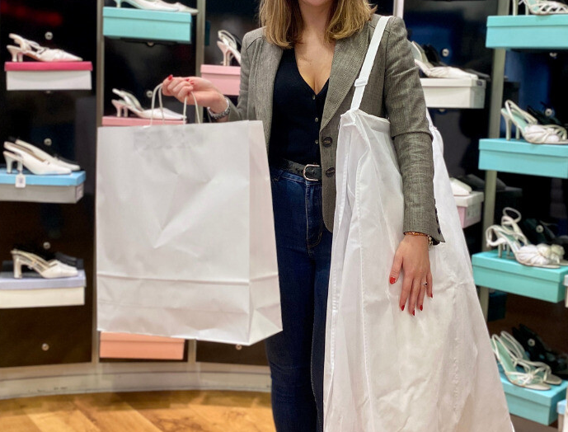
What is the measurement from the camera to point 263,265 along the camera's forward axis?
170 centimetres

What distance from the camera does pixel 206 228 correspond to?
1.70m

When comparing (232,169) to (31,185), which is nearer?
(232,169)

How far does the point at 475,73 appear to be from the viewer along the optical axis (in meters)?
3.09

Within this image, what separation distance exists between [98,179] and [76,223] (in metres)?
1.85

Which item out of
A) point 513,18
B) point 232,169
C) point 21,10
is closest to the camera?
point 232,169

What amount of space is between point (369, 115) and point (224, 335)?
59cm

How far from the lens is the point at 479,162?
3.02 meters

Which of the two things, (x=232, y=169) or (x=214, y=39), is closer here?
(x=232, y=169)

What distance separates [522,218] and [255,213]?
179 cm

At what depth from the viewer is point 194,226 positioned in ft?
5.61

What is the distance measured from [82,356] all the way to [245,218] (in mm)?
2265

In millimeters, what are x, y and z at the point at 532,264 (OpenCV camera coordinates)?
(954, 185, 2905)

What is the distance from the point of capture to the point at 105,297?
1.82m

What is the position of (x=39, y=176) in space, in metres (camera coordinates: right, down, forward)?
(-1.03, -0.17, 3.26)

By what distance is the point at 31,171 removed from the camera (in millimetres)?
3308

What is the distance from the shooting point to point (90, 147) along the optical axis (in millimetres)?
3544

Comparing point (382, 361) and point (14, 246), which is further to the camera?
point (14, 246)

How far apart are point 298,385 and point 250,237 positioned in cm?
52

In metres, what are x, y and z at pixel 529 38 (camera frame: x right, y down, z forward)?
(0.92, -0.66, 2.80)

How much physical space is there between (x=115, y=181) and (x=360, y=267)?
599 mm

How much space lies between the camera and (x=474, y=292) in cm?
181

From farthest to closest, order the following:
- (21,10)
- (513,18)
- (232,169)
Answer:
(21,10)
(513,18)
(232,169)
